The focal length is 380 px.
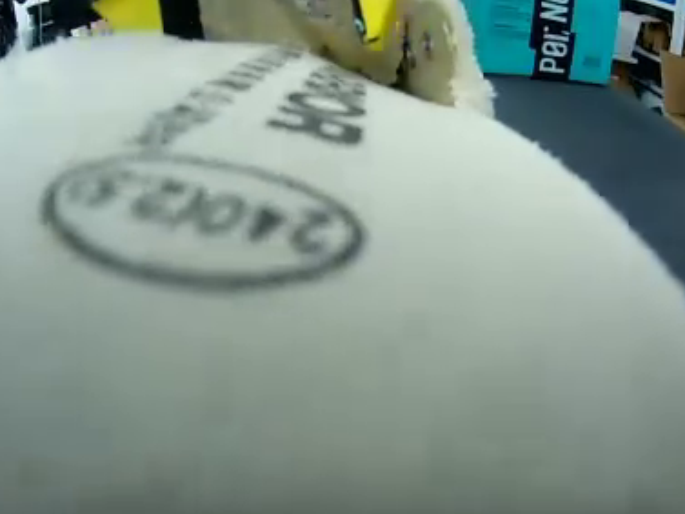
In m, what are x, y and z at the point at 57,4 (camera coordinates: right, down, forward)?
(-2.036, -1.736, 1.676)

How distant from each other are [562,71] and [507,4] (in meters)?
0.118

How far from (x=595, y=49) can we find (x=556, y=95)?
0.124 m

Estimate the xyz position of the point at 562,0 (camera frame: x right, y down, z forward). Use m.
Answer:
(0.263, -0.292, 0.317)

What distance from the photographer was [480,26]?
1.139 ft

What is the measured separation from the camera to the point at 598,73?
381 mm

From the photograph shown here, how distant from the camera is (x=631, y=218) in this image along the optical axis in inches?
7.04

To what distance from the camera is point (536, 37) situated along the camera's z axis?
0.351 m

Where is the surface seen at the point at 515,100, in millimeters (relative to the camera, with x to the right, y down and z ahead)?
(170, -149, 323)

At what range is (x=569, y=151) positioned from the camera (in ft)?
0.794

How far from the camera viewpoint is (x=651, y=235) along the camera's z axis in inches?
6.53

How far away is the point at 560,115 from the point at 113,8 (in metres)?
0.358

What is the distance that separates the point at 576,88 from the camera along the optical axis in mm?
379

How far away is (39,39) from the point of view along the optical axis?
1.595 m

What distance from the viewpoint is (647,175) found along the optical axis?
0.218 meters
